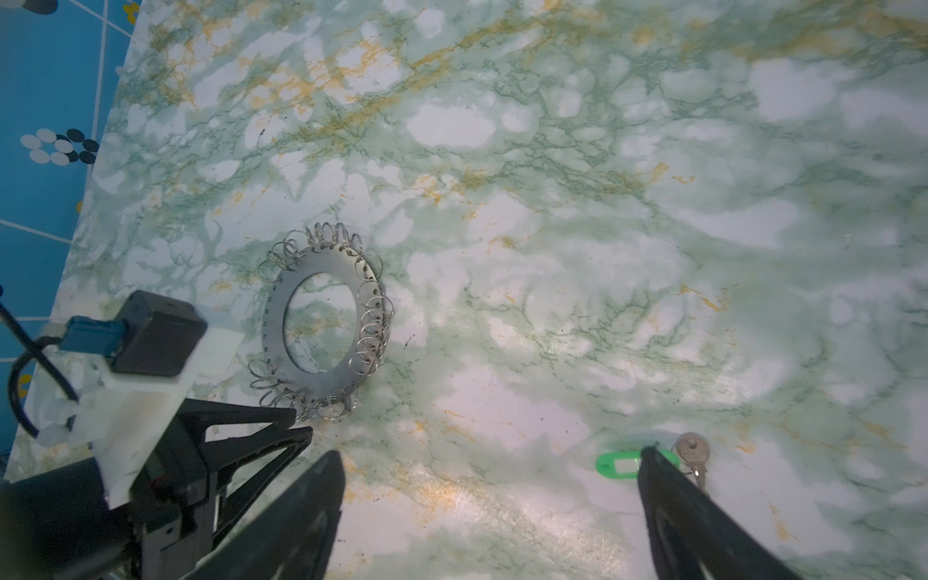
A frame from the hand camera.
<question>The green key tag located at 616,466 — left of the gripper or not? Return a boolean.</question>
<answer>False</answer>
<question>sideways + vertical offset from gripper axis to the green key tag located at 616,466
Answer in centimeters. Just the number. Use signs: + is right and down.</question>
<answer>[8.2, 9.7]</answer>
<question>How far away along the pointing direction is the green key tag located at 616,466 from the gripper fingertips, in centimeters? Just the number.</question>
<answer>7.2</answer>
